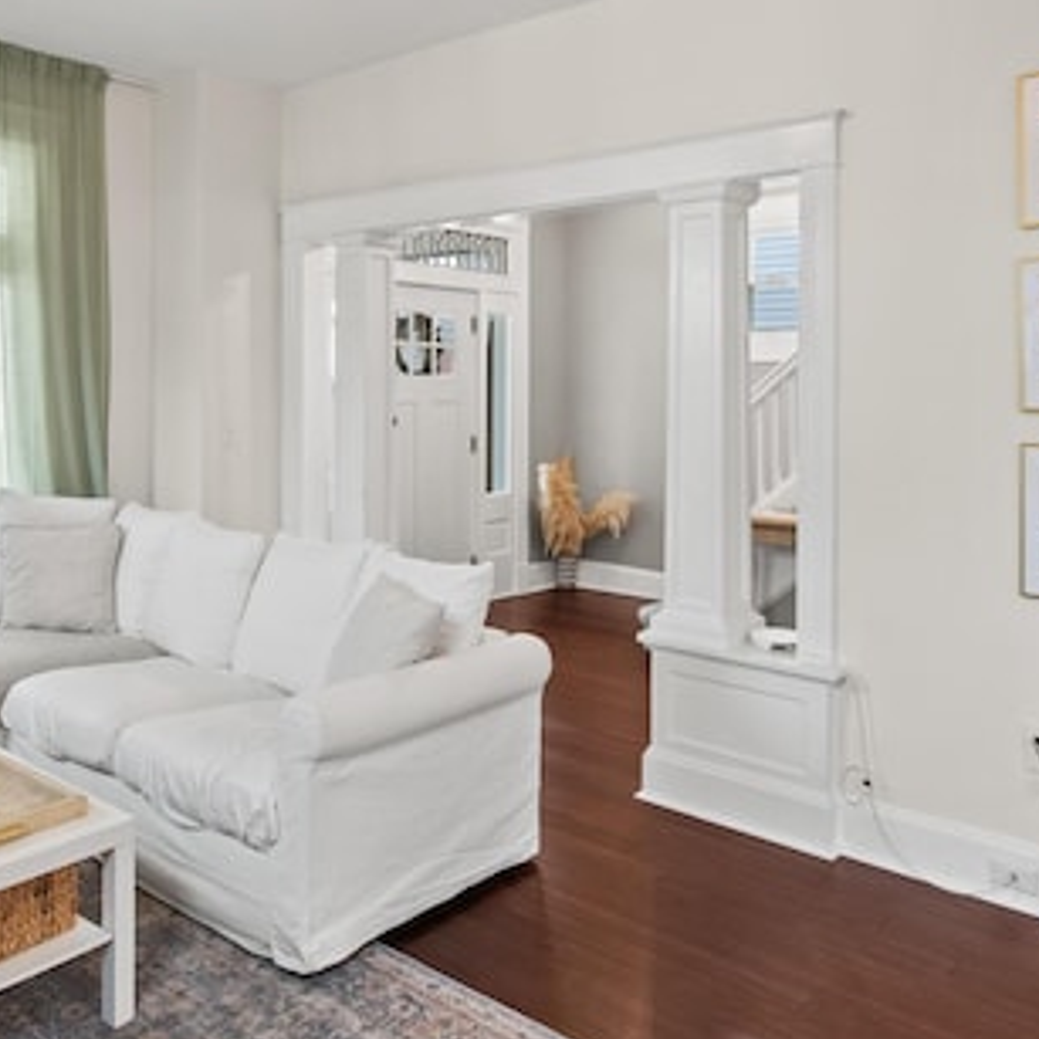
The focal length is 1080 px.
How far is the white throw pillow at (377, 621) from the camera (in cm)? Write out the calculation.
Endpoints: (333, 641), (448, 641)
Physical span ≈ 30.6 cm
Span in pixels = 448 − 333 = 115 px
Depth = focal length × physical span / span in pixels = 1080 × 30.6 / 115 = 287.4 cm
